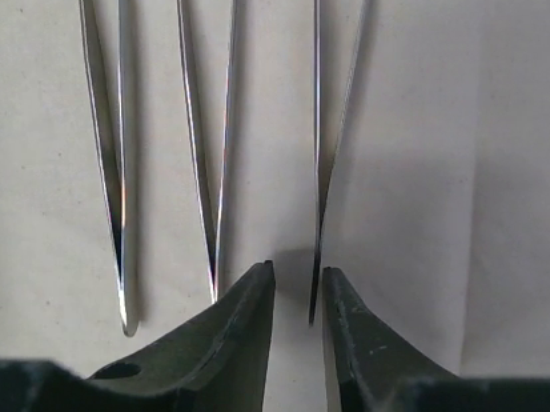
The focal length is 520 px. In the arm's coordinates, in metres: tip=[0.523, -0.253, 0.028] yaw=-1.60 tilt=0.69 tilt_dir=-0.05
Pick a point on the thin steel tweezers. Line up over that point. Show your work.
Thin steel tweezers: pixel (324, 172)
Going straight down, the gripper lands at: (297, 272)
Error right in the image ≈ 0.007 m
Error up in the image ≈ 0.030 m
Image right, in the arm's axes = (cos(yaw), sin(yaw)) = (cos(-1.60), sin(-1.60)) = (-0.029, -1.000)
Image up, in the arm's axes = (-sin(yaw), cos(yaw)) = (1.000, -0.029)
Move = error right × image right + error up × image up = 0.007 × (-0.029, -1.000) + 0.030 × (1.000, -0.029) = (0.030, -0.008) m
New position = tip + move = (0.523, -0.253) + (0.030, -0.008) = (0.553, -0.261) m
Length of the move = √(0.030² + (-0.008)²) = 0.031 m
Lined up before the move (within 0.02 m)? 0.031 ≥ 0.02, so no
